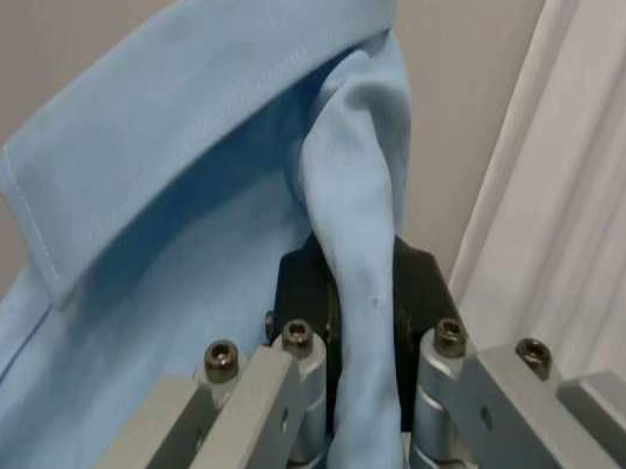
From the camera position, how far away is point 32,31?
0.388 meters

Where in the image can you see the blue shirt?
(351, 228)

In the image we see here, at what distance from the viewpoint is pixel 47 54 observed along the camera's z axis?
39.3 cm

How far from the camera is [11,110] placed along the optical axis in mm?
384

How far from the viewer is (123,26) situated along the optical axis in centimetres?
42.1

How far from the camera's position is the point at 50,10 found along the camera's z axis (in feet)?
1.294

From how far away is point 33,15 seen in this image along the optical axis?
389 millimetres

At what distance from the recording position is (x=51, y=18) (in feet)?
1.295

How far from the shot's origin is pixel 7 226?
0.391m
